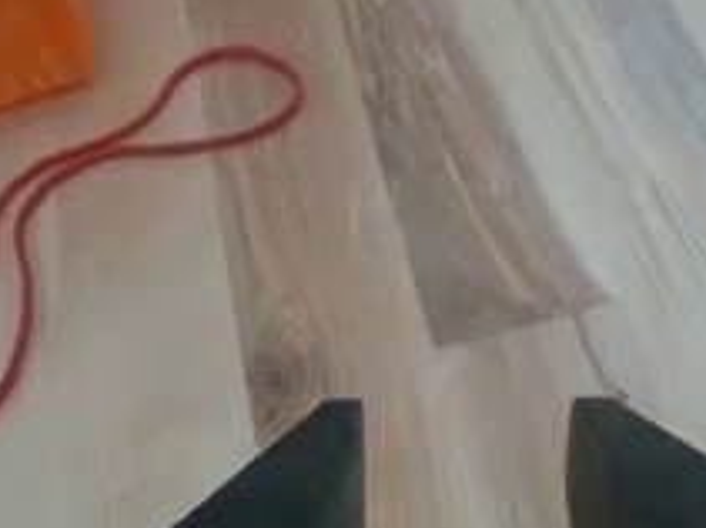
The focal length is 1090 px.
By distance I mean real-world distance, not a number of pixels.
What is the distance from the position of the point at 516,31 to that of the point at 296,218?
8.2cm

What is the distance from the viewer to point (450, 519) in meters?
0.224

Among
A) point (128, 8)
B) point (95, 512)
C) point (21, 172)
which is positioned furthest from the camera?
point (128, 8)

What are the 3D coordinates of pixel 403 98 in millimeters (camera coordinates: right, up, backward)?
(14, 45, -292)

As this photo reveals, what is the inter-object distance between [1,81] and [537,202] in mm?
152

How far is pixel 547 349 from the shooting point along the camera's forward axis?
24.1 centimetres

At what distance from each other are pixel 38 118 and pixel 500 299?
150 millimetres

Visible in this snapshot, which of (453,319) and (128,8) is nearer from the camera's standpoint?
(453,319)

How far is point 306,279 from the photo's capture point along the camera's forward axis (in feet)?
0.873

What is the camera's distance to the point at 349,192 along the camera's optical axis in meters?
0.278

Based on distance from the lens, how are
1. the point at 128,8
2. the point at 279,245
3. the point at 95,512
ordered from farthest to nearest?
the point at 128,8 > the point at 279,245 > the point at 95,512

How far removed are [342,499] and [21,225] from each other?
0.754 feet

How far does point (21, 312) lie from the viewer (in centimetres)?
27.8

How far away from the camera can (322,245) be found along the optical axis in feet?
0.887

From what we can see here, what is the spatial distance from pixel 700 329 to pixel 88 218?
159 millimetres

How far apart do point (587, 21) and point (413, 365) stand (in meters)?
0.113

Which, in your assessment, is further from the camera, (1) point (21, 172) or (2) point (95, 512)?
(1) point (21, 172)

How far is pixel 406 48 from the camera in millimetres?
303

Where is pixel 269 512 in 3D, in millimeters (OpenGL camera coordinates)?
(-6, -18, -78)

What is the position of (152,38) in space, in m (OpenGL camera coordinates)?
(-0.060, 0.068, -0.327)

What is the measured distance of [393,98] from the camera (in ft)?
0.962

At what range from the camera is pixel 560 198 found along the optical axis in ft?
0.865
